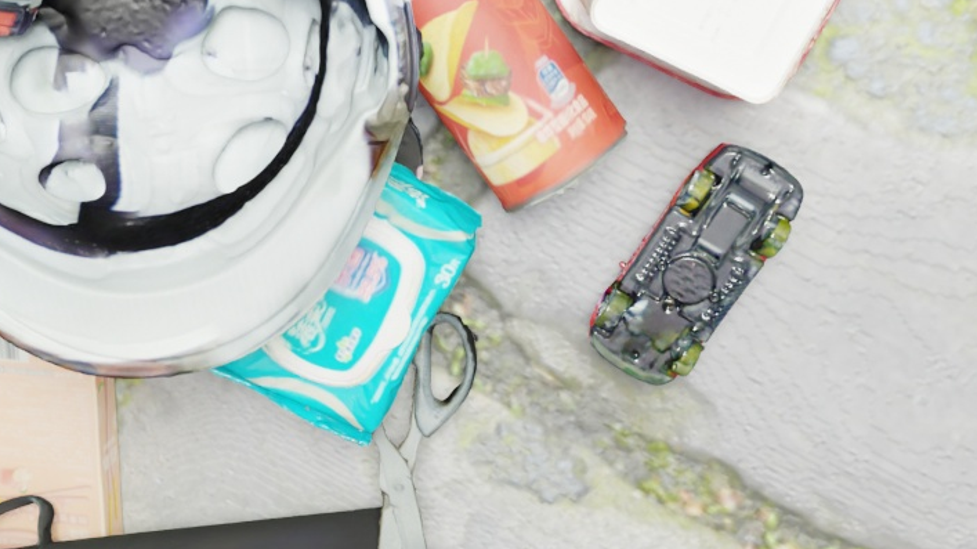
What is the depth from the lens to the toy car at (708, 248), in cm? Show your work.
Opposite edges: (772, 160), (620, 368)
Physical size parallel to the image plane ≈ 11.9 cm
Apparent size = √((772 - 620)² + (368 - 160)²) = 258 px
Focal length ≈ 1270 px
Depth = focal length × physical size / apparent size = 1270 × 11.9 / 258 = 58.6 cm
